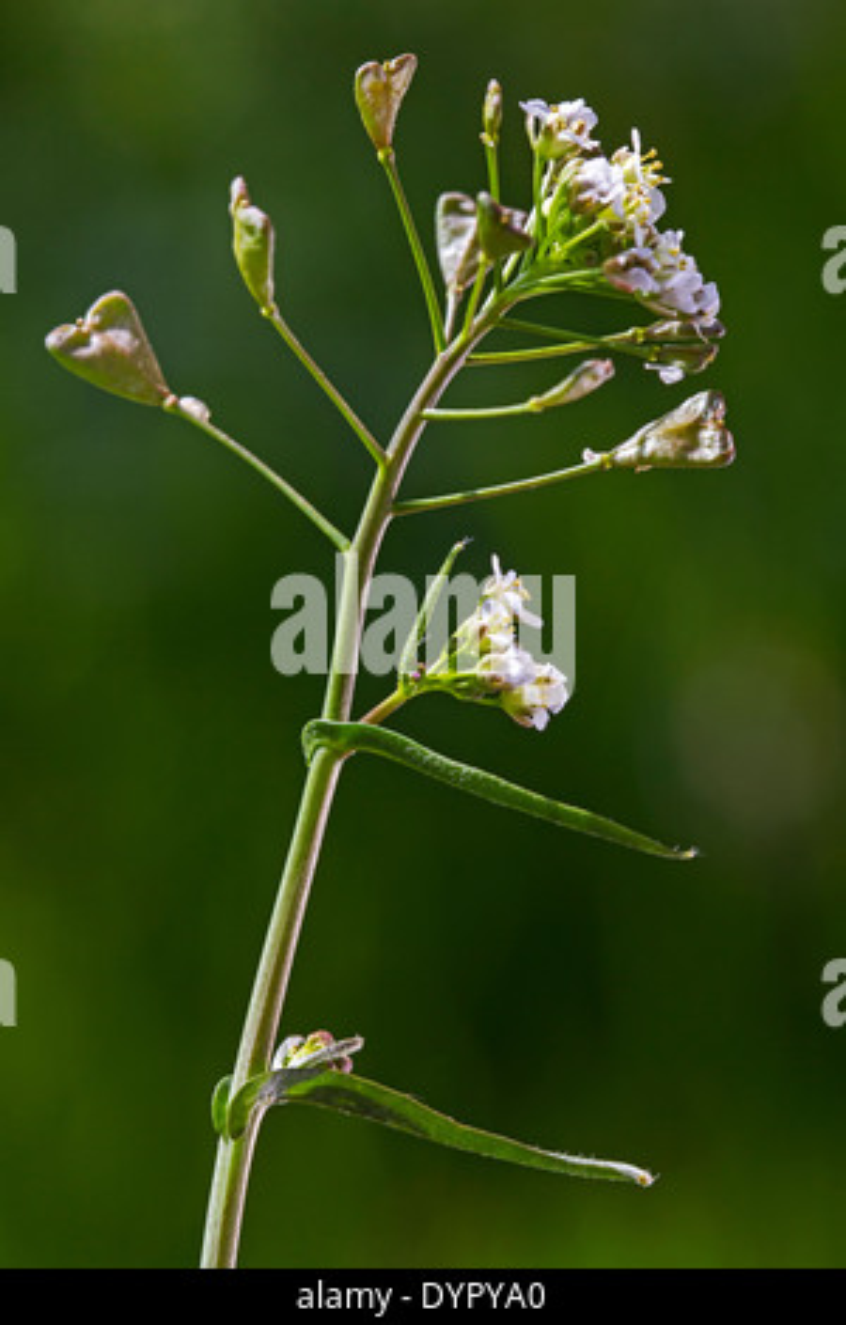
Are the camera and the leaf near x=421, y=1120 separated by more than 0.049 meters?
yep
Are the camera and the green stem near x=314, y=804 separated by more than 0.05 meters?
yep
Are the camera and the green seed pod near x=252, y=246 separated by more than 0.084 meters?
yep
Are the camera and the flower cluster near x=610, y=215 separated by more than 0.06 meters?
yep
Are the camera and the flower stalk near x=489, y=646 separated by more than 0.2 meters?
nope
